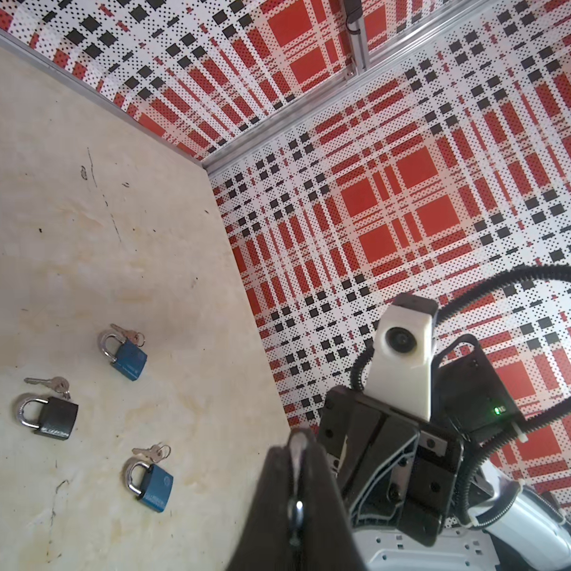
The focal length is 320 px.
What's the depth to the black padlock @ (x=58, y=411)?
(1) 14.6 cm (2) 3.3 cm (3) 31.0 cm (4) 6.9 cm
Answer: (3) 31.0 cm
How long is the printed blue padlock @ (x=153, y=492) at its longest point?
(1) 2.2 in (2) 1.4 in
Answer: (1) 2.2 in
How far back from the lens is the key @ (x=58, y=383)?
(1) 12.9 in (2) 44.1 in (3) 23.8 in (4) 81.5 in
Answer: (1) 12.9 in
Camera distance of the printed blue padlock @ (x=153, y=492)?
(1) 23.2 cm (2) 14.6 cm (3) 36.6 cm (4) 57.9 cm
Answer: (3) 36.6 cm
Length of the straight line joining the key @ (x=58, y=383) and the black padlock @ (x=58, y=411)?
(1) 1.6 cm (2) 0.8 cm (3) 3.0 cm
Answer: (3) 3.0 cm
